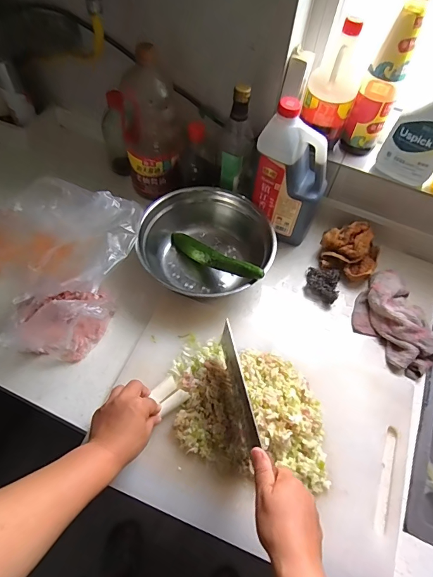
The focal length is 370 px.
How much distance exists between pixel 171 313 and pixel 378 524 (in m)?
0.460

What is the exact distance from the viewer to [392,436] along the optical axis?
1.990 feet

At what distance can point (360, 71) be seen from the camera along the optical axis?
65.6cm

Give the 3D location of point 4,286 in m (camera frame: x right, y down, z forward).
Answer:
(-0.404, -0.003, 0.712)

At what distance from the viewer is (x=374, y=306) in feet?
2.338

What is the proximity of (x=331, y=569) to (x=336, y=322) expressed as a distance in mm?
390

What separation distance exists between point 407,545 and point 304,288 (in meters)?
0.443

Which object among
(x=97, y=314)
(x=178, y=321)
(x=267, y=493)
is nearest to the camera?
(x=267, y=493)

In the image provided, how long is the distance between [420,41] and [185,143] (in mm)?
432

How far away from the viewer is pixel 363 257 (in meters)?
0.753

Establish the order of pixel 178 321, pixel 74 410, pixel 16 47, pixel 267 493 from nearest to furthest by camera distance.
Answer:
1. pixel 267 493
2. pixel 74 410
3. pixel 178 321
4. pixel 16 47

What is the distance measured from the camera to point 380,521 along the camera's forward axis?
1.781 feet

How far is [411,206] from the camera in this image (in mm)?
840

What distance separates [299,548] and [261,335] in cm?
37.2

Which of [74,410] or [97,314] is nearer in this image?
[97,314]

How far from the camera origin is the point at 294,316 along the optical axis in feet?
2.403

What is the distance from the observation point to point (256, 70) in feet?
2.194

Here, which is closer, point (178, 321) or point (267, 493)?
point (267, 493)

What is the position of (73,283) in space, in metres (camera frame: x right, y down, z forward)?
(-0.239, -0.009, 0.624)

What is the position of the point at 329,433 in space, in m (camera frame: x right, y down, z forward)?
(0.186, 0.239, 0.616)

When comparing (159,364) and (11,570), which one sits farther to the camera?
(159,364)

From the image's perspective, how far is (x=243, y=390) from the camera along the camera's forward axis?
51.0 cm

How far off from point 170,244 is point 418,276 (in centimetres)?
53.9
